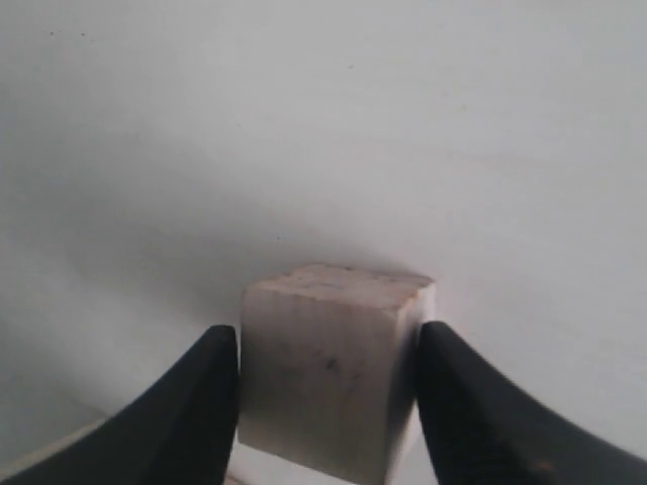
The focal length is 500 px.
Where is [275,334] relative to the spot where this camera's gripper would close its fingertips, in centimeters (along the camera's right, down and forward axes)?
(-1.2, -0.9, -0.9)

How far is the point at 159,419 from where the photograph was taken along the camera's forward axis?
0.078m

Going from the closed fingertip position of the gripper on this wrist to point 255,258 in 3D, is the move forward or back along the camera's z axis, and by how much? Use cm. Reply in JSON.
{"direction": "forward", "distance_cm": 4.2}

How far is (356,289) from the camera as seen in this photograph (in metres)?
0.118

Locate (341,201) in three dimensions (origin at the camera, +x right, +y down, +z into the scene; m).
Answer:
(0.006, -0.007, 0.148)

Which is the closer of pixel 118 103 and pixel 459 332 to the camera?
pixel 459 332

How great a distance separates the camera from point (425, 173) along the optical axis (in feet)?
0.449

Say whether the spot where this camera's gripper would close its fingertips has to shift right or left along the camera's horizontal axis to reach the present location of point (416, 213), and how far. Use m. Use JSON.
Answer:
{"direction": "right", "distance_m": 0.025}

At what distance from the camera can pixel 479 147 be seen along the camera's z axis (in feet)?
0.428

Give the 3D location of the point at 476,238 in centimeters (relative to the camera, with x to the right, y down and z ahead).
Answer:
(4.1, 0.4, 13.2)

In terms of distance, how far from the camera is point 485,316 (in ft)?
0.433

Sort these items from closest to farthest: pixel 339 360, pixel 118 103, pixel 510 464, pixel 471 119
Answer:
1. pixel 510 464
2. pixel 339 360
3. pixel 471 119
4. pixel 118 103

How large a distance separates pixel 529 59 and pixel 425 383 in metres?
0.082

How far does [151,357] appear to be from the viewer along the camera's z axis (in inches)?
7.26

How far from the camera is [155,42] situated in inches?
6.95

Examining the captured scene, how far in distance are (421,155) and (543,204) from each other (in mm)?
34

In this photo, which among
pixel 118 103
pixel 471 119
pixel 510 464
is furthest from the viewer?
pixel 118 103

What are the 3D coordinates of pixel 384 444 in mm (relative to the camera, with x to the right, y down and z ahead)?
(13, 45, 102)

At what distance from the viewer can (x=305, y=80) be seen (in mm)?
151

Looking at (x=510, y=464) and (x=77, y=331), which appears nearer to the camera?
(x=510, y=464)

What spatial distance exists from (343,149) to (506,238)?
0.171ft

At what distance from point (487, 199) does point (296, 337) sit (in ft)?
0.202

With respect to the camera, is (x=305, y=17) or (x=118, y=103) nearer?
(x=305, y=17)

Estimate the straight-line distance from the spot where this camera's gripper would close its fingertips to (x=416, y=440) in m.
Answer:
0.039

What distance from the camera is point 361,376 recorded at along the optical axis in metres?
0.103

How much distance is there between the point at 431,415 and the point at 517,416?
0.033 meters

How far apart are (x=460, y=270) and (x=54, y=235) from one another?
162 millimetres
